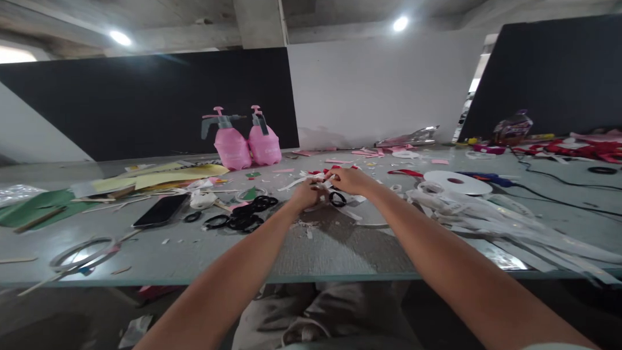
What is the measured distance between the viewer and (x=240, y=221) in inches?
15.70

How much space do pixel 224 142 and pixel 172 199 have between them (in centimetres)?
31.1

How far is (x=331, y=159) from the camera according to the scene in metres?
0.825

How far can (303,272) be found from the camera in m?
0.284

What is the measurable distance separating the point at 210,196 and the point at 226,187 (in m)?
0.115

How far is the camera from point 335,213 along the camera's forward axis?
0.423 m

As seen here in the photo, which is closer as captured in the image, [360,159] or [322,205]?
[322,205]

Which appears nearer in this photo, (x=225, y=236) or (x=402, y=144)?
(x=225, y=236)

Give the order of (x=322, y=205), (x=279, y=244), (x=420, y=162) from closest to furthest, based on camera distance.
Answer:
(x=279, y=244) < (x=322, y=205) < (x=420, y=162)

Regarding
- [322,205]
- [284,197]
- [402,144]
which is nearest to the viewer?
[322,205]

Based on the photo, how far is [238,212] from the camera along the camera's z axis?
415mm

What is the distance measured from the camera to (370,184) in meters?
0.367

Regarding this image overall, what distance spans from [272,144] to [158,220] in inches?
19.29

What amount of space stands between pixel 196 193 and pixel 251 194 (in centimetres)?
17.0

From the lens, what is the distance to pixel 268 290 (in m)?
0.420

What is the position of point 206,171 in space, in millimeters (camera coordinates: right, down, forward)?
(-437, -17, 749)

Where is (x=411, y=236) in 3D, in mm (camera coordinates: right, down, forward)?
(154, 126, 285)

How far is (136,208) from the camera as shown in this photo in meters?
0.499

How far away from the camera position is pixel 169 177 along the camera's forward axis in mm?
695

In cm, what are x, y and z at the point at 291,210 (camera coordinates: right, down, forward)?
(-3.9, 9.3, 36.0)

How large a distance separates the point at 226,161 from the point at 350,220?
22.30 inches

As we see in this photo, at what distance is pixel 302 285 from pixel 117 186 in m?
0.766

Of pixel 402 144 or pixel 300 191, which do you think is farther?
pixel 402 144
